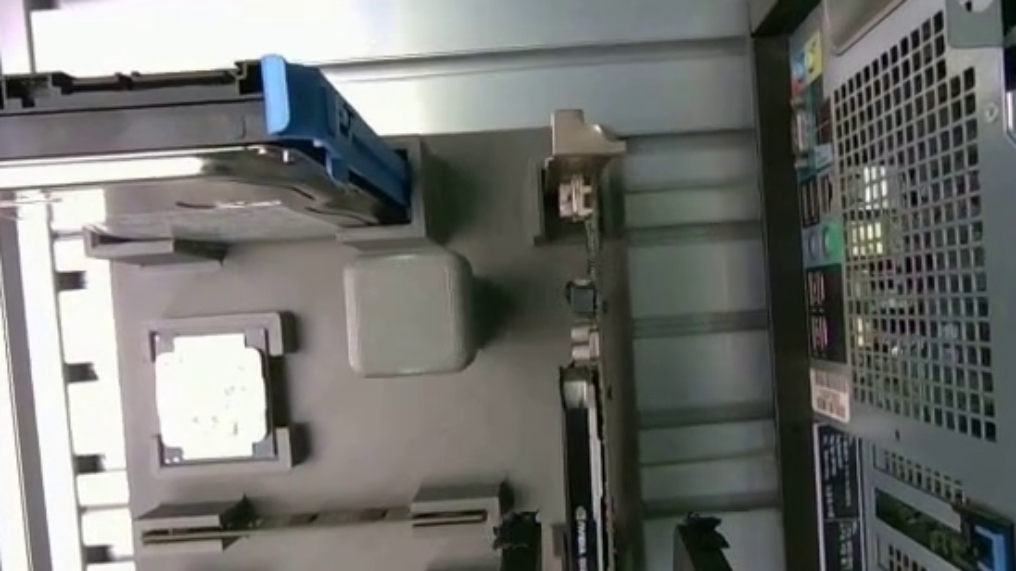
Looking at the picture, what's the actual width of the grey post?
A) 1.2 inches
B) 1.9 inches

A

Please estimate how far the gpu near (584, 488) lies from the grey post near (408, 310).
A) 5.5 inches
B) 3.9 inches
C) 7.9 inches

B

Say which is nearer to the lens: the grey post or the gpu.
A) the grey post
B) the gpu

A

